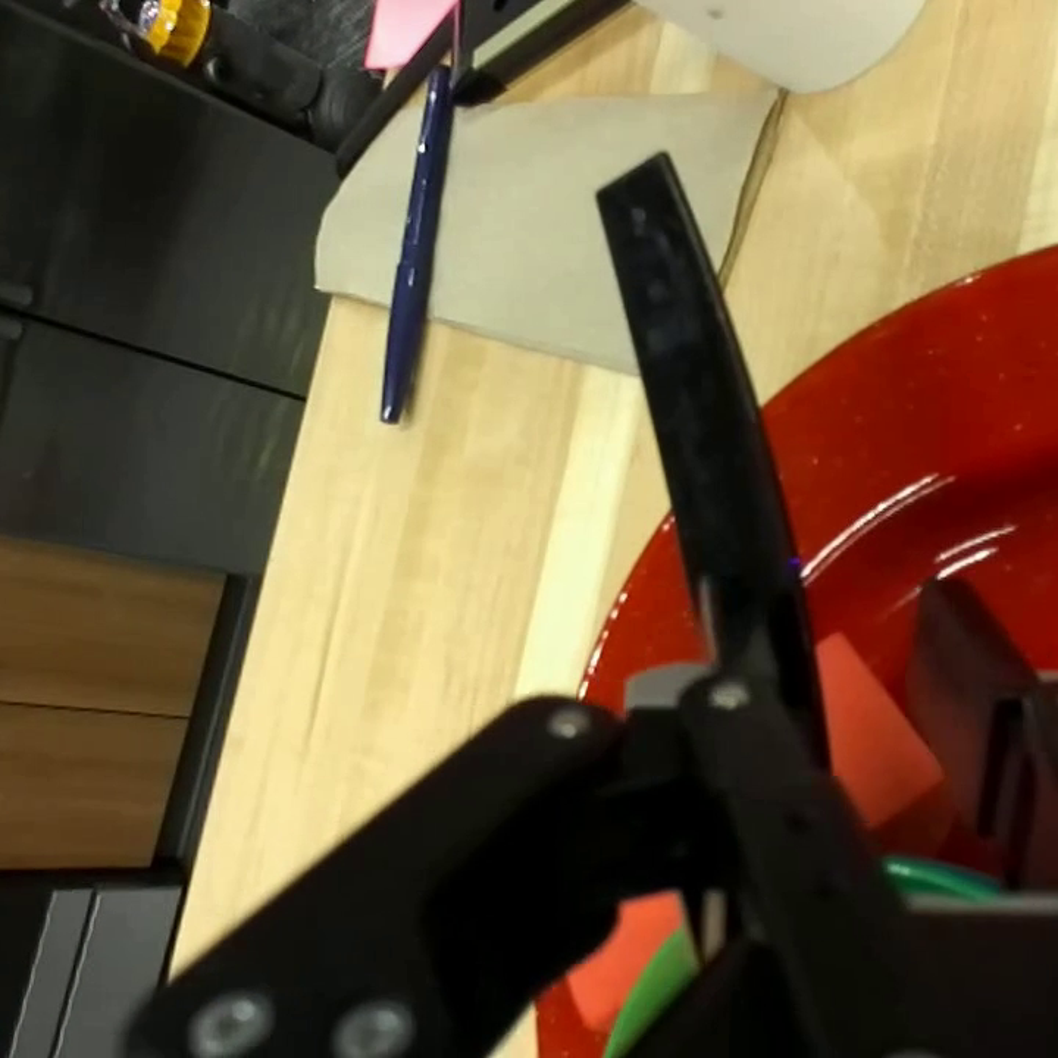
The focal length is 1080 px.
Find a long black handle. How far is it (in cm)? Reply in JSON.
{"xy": [701, 398], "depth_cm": 16.0}
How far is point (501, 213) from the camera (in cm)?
37.1
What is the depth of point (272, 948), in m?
0.09
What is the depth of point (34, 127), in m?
2.01
